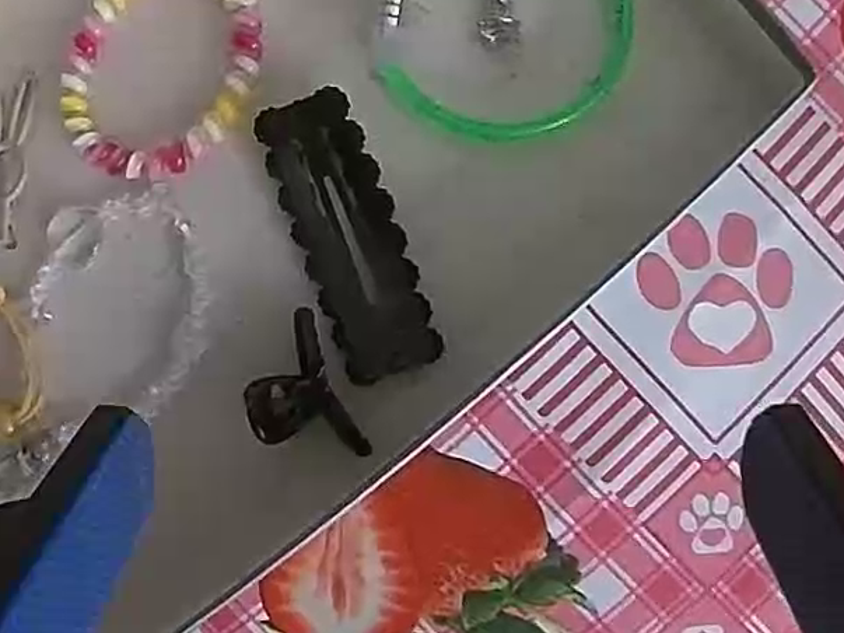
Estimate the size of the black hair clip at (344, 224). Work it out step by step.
Real size ~ 8.0 cm
Edge pixels: (297, 101), (401, 371)
Apparent size = sqrt((401 - 297)**2 + (371 - 101)**2) = 289 px
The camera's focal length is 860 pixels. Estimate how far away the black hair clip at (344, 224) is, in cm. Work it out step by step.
Depth = focal length * real size / apparent size = 860 * 8.0 / 289 = 23.8 cm
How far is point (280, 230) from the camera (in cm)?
24.3
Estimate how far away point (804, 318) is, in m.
0.24
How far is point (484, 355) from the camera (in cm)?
23.5
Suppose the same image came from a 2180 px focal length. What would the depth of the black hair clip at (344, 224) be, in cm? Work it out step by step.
Depth = focal length * real size / apparent size = 2180 * 8.0 / 289 = 60.3 cm
